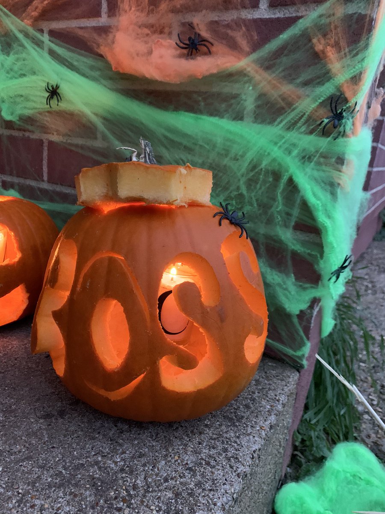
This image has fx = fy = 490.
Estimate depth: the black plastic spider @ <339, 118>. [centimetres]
roughly 58.9 cm
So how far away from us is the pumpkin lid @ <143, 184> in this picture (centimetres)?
roughly 50.9 cm
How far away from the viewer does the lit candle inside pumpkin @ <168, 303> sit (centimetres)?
roughly 56.5 cm
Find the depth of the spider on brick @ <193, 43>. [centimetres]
roughly 65.0 cm
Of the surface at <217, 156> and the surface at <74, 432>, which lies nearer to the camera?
the surface at <74, 432>
